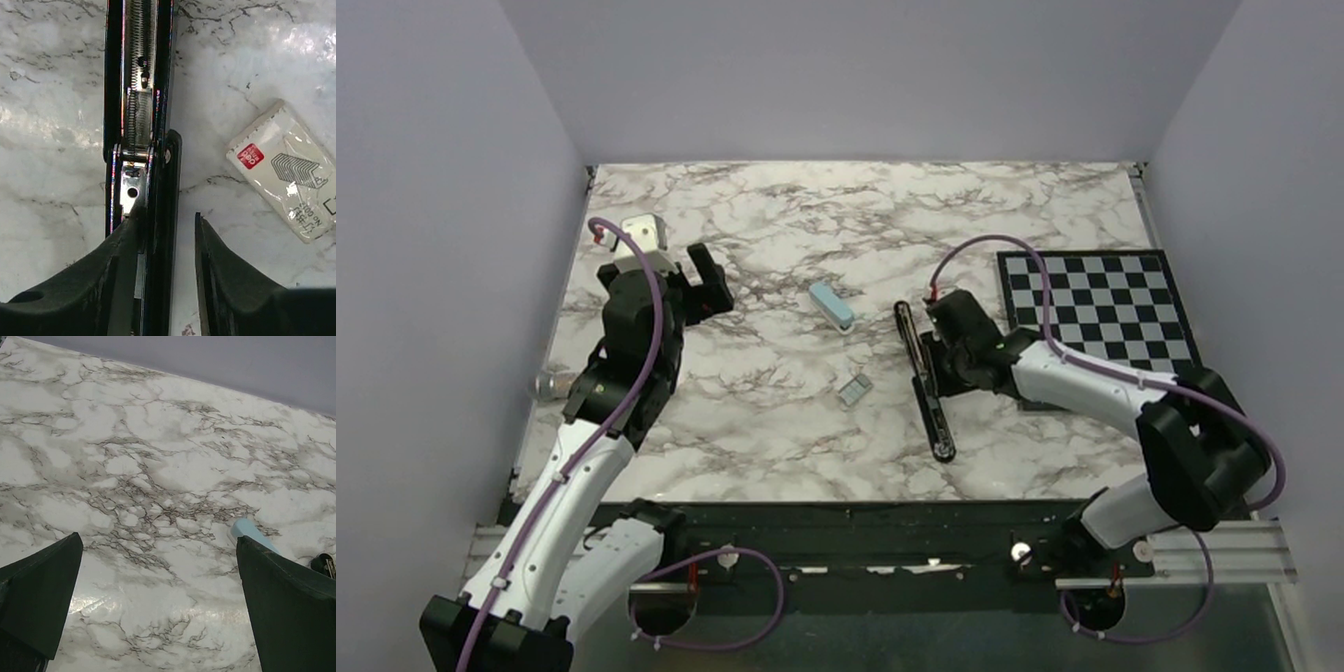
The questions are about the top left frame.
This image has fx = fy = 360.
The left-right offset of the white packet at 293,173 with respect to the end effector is 5 centimeters to the right.
